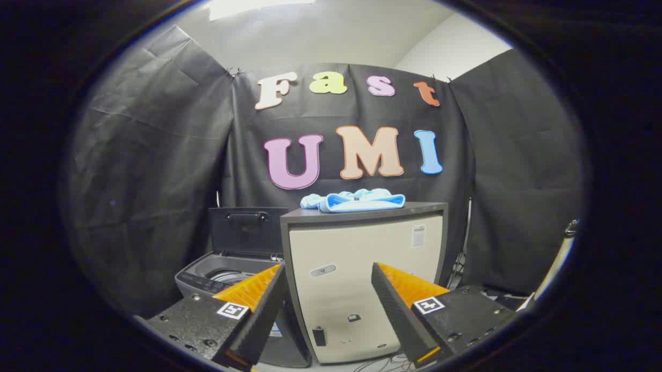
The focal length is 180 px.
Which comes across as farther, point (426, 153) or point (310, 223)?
point (426, 153)

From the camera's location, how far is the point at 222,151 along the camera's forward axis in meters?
0.81

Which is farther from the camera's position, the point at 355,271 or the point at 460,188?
the point at 460,188

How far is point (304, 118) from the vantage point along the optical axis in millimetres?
888

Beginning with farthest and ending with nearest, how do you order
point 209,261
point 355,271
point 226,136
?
point 226,136
point 209,261
point 355,271

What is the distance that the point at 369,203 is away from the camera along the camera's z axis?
1.157 ft

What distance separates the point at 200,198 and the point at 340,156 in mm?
743

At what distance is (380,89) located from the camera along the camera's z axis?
0.95 metres

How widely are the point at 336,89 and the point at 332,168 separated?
57.6 cm

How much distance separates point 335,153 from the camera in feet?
2.91

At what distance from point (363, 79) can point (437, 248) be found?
1.15 m

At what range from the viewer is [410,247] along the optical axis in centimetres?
32.6

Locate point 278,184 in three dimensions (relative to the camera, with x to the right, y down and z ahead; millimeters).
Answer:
(-267, -11, 863)

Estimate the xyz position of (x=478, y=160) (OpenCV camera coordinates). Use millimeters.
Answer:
(1032, -219, 899)

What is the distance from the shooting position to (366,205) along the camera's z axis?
34.9 cm

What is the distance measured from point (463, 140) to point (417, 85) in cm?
56.6

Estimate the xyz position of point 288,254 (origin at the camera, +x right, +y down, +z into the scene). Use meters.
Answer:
(-0.078, 0.143, 0.293)

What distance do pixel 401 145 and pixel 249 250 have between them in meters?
0.97

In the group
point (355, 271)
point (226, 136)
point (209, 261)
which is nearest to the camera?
point (355, 271)

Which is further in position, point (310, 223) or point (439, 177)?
point (439, 177)

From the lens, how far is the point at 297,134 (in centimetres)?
88.2

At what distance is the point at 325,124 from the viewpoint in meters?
0.90

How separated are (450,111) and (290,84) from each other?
1124mm
